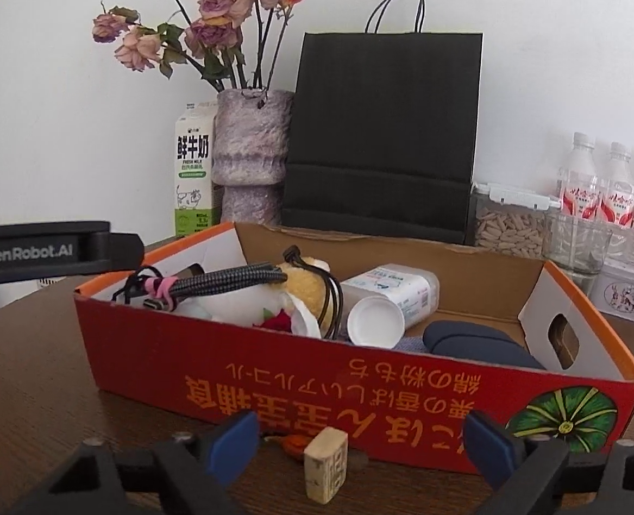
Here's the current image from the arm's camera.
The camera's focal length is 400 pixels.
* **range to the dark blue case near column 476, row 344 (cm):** 23
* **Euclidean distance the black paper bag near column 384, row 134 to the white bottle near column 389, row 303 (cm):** 30
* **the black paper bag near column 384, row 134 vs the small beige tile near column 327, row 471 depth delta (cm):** 35
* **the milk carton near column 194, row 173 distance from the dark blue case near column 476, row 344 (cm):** 56
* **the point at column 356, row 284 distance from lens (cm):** 33
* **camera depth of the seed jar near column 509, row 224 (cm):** 47
